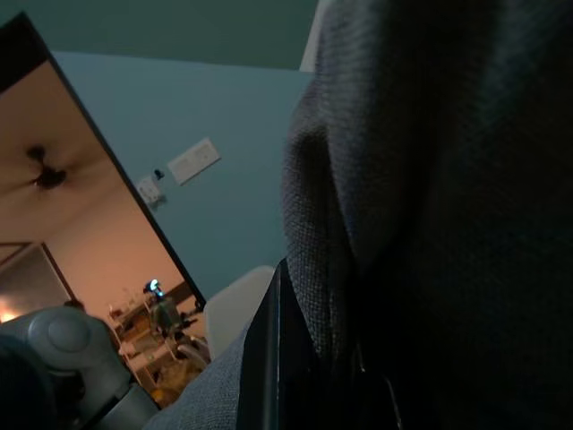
- Depth of the grey fabric at (429, 205) from the viewer?
- 6.0 centimetres
- Could you work out the distance between the surface at (259, 370) and the surface at (329, 380)?
- 1.4 centimetres
